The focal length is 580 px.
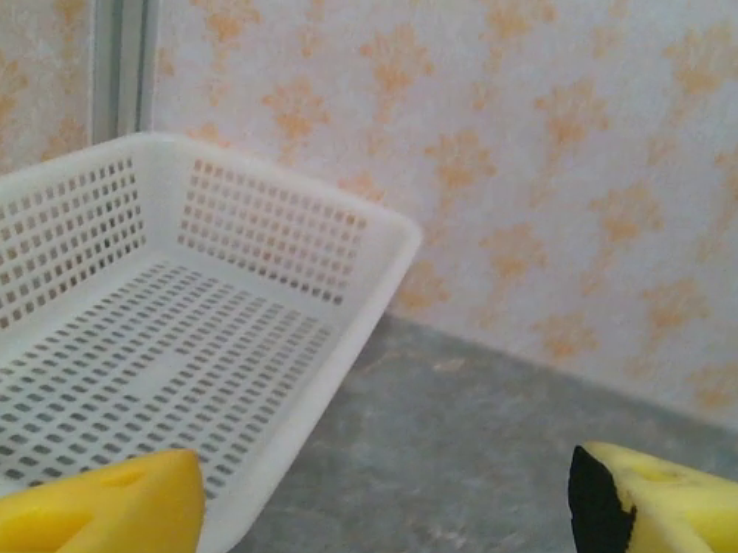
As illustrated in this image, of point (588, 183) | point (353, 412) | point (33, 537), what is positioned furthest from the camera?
point (588, 183)

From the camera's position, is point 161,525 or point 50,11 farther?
point 50,11

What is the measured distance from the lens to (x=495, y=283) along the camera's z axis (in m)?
0.516

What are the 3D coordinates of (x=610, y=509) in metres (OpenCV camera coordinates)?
(0.032, 0.031, 0.077)

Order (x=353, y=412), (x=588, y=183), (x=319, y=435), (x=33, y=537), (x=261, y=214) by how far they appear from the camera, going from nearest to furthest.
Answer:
(x=33, y=537) < (x=319, y=435) < (x=353, y=412) < (x=588, y=183) < (x=261, y=214)

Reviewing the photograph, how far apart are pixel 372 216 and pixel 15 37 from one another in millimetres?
279

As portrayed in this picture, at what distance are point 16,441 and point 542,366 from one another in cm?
41.4

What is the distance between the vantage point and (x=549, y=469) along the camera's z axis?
426 mm

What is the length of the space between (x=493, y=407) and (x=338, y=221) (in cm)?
19.8

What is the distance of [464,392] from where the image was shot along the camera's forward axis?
477mm

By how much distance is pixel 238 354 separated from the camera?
0.440 metres

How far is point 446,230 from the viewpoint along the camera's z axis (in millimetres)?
504

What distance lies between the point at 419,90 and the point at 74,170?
0.268 m

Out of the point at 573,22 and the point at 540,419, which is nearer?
the point at 573,22

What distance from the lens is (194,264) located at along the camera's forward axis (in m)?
0.524

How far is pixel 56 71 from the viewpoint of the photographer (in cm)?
42.8

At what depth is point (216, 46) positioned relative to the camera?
1.557ft

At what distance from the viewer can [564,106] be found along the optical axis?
0.438 meters

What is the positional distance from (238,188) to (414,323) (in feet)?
0.660

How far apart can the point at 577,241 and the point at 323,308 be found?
0.223 m

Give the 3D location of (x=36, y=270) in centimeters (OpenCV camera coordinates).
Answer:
(-23.4, -0.4, 40.9)

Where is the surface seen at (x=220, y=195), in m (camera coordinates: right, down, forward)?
(-0.130, -0.072, 0.511)
